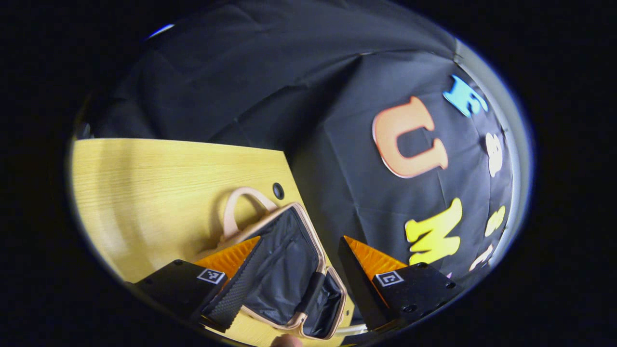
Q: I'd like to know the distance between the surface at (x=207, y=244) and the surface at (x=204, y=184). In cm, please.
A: I'd say 10.7 centimetres.
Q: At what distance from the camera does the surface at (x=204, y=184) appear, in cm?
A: I'd say 20.5 centimetres.
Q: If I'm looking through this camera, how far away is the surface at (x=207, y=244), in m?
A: Estimated at 0.167 metres.
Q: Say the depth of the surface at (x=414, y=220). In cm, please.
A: Roughly 40.0 centimetres from the viewpoint.
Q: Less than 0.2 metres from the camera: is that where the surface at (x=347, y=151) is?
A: No
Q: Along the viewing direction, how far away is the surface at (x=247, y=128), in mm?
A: 505 millimetres, roughly.
